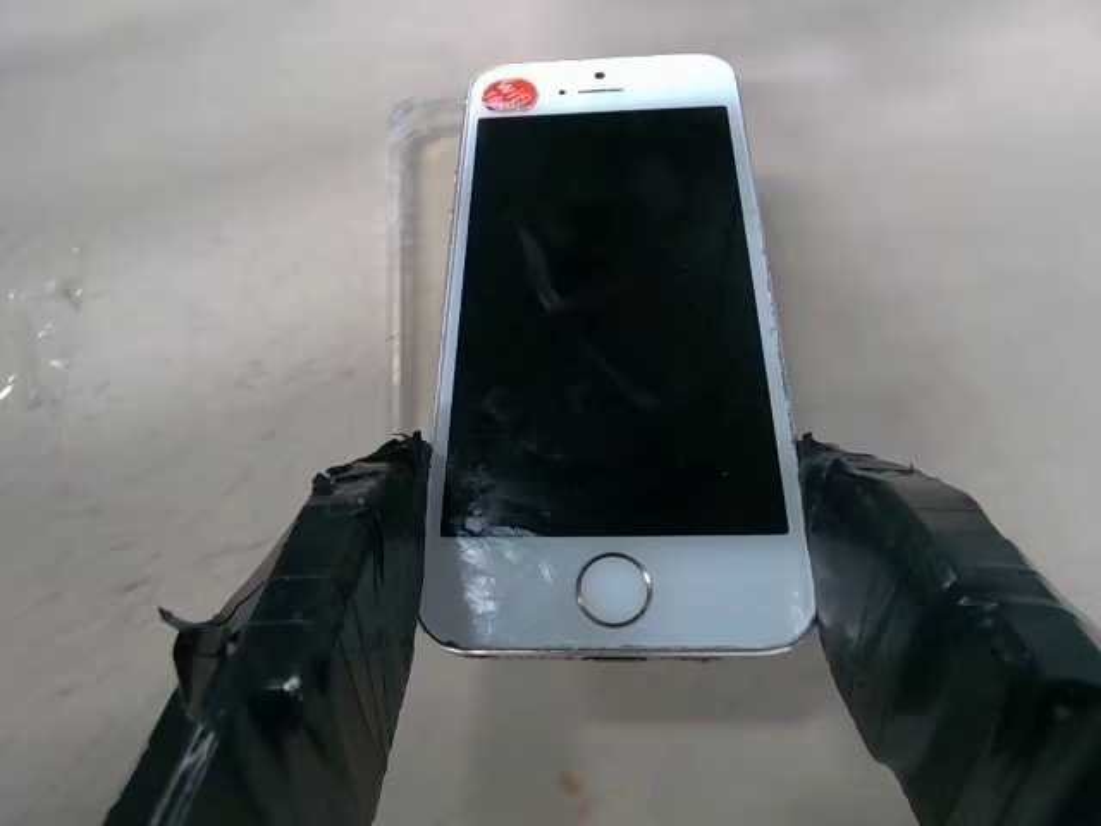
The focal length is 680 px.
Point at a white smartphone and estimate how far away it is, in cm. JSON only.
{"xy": [616, 515], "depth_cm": 9.9}
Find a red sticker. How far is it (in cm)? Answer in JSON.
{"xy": [506, 95], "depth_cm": 14.2}
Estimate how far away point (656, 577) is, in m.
0.10
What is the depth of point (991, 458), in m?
0.13
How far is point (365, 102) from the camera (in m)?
0.18
